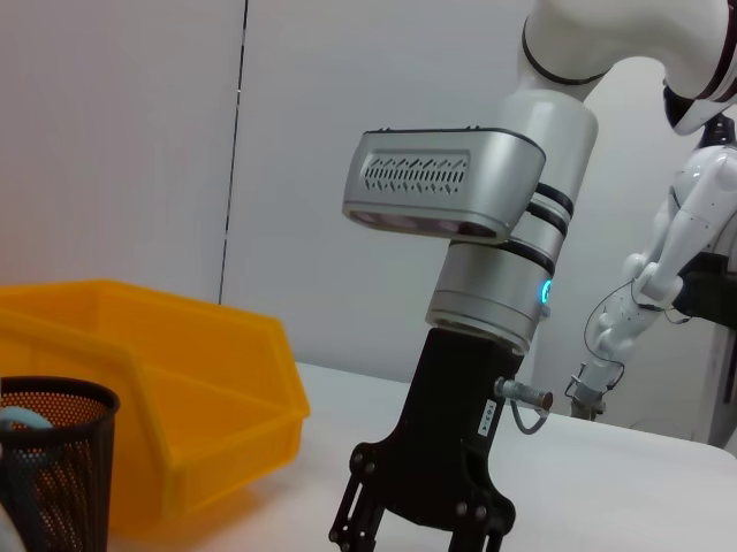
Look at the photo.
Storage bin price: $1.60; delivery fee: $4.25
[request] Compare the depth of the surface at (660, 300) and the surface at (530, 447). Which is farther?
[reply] The surface at (660, 300)
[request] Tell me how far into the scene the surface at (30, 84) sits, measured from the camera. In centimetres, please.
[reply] 73.5 cm
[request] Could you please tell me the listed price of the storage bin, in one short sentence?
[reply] The storage bin is priced at $1.60.
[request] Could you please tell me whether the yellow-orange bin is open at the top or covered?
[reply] Open at the top
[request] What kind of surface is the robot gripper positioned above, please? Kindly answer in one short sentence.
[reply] The gripper is above a plain white tabletop.
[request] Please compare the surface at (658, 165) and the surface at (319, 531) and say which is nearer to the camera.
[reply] The surface at (319, 531)
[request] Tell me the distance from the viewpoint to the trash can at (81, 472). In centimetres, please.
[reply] 32.5 cm
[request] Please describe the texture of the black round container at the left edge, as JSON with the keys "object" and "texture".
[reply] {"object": "black round container", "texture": "mesh"}
